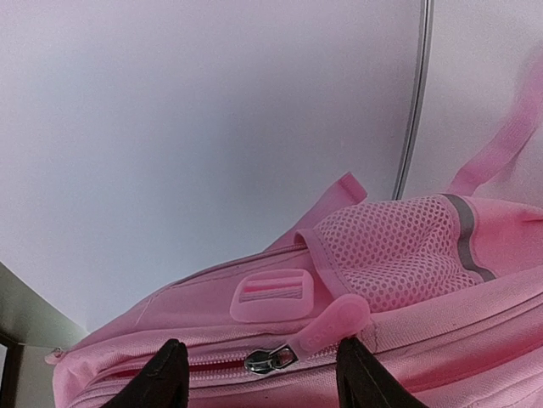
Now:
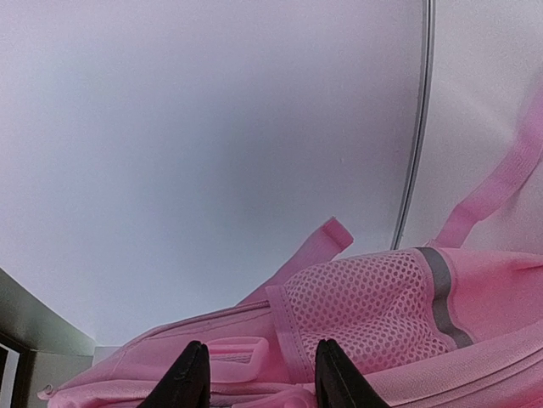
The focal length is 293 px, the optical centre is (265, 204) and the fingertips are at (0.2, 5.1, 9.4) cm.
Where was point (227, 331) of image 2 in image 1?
[264, 271]
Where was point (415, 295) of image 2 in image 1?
[444, 233]
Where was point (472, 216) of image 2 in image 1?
[474, 179]
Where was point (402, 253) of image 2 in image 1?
[427, 197]
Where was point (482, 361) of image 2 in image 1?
[513, 290]
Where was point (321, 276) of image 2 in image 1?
[356, 216]
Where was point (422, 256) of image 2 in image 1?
[446, 199]
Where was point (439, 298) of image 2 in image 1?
[462, 239]
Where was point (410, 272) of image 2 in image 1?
[437, 212]
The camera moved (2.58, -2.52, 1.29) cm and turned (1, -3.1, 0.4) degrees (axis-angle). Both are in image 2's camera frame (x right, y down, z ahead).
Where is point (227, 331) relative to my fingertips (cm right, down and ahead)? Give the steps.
Match in image 1: (264, 271)
Lens distortion: too large to triangulate
Depth by eye ≈ 14.6 cm
Right of the camera ≈ -2.0 cm
Down from the camera ≈ 6.8 cm
Offset = (right, down, depth) - fingertips = (-2.0, 6.8, 14.6) - (0.2, 5.1, 9.4) = (-2.2, 1.7, 5.2) cm
Would the fingertips close on that exact spot? no
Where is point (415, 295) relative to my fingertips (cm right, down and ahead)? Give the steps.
Match in image 1: (444, 233)
Lens distortion: too large to triangulate
Depth by eye ≈ 13.1 cm
Right of the camera ≈ 7.6 cm
Down from the camera ≈ 4.6 cm
Offset = (right, down, depth) - fingertips = (7.6, 4.6, 13.1) - (0.2, 5.1, 9.4) = (7.4, -0.5, 3.7) cm
Would the fingertips close on that exact spot? no
